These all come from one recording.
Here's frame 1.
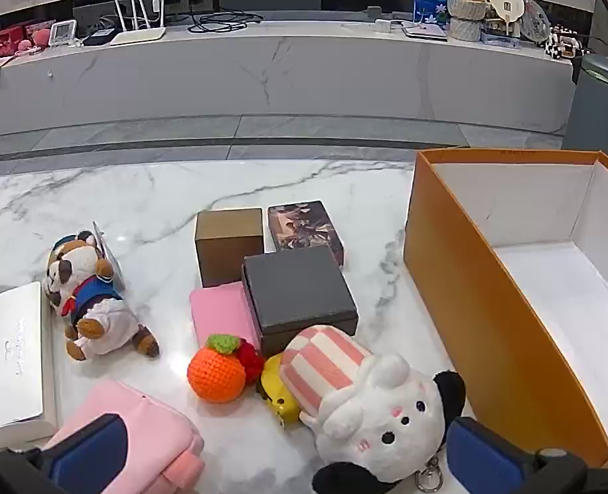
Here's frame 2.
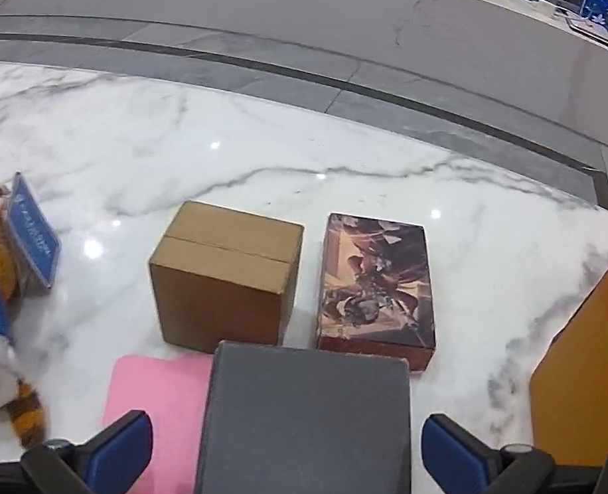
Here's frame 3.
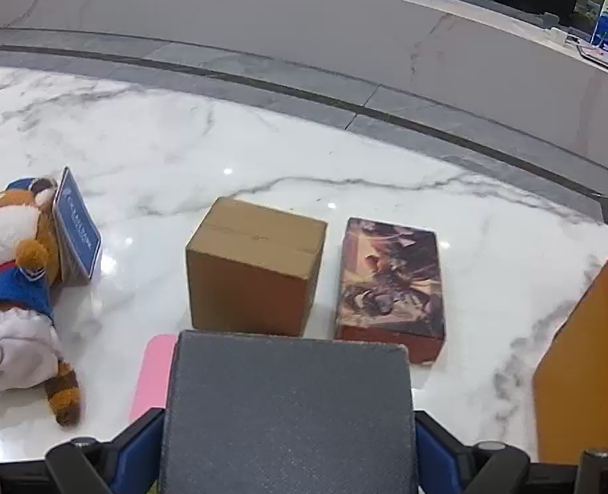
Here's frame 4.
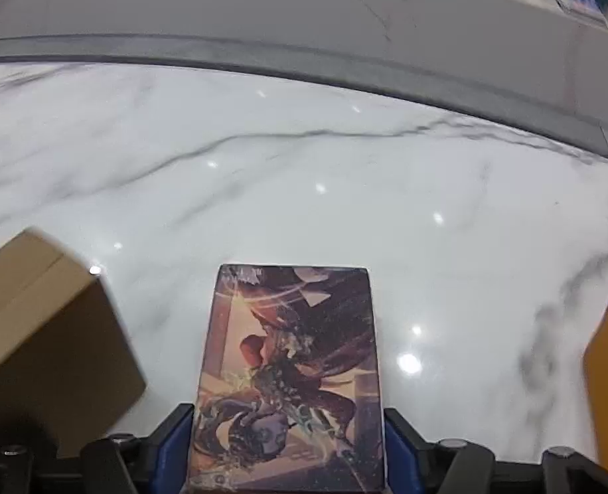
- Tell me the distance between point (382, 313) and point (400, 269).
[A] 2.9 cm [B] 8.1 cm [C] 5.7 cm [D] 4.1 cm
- [A] 2.9 cm
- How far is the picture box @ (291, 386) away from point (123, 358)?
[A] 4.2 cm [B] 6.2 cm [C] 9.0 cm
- [B] 6.2 cm
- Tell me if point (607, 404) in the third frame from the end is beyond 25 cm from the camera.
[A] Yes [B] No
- [B] No
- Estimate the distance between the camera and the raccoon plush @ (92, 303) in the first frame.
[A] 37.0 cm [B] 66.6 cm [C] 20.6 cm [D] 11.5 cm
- [A] 37.0 cm
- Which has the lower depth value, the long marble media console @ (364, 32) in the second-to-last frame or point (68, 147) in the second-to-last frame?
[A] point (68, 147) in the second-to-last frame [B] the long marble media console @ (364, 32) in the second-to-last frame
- [A] point (68, 147) in the second-to-last frame
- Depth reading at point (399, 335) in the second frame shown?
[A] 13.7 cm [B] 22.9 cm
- [B] 22.9 cm
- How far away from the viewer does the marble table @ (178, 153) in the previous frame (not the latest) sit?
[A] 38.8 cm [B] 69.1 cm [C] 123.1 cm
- [A] 38.8 cm
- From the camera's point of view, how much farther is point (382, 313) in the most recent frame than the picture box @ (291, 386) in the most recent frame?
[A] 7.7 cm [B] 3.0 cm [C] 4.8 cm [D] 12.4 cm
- [A] 7.7 cm
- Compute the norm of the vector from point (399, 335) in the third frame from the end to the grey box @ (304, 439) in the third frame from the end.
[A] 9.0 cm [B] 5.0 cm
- [A] 9.0 cm
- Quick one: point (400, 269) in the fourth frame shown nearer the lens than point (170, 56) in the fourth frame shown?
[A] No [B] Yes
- [B] Yes
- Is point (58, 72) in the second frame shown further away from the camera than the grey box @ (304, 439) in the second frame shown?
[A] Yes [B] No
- [A] Yes
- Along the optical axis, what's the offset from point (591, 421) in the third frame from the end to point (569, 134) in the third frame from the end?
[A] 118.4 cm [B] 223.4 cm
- [A] 118.4 cm
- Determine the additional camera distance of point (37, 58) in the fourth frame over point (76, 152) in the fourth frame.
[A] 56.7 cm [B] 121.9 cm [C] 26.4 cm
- [B] 121.9 cm
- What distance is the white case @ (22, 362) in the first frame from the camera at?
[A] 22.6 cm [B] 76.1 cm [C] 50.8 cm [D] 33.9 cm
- [D] 33.9 cm
